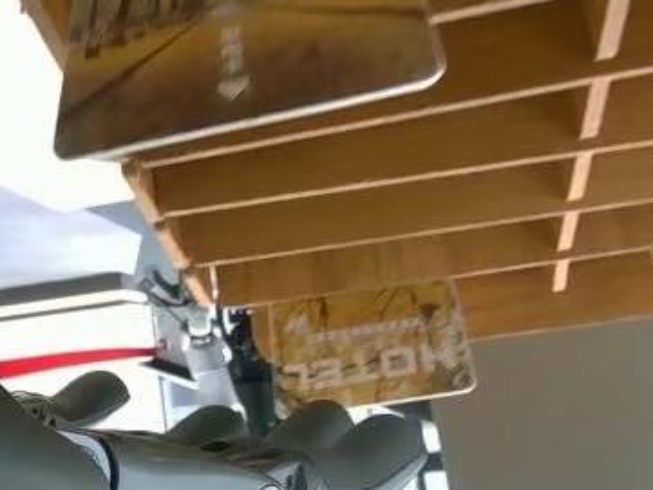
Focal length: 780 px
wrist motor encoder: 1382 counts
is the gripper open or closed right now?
looks open, fingers spread out
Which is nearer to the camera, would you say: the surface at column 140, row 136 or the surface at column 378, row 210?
The surface at column 140, row 136
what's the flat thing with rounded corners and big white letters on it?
a card that says motel
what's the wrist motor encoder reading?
1382 counts
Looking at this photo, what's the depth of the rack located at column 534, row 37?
150mm
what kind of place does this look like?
it looks like an indoor workspace or lab with equipment in the background.
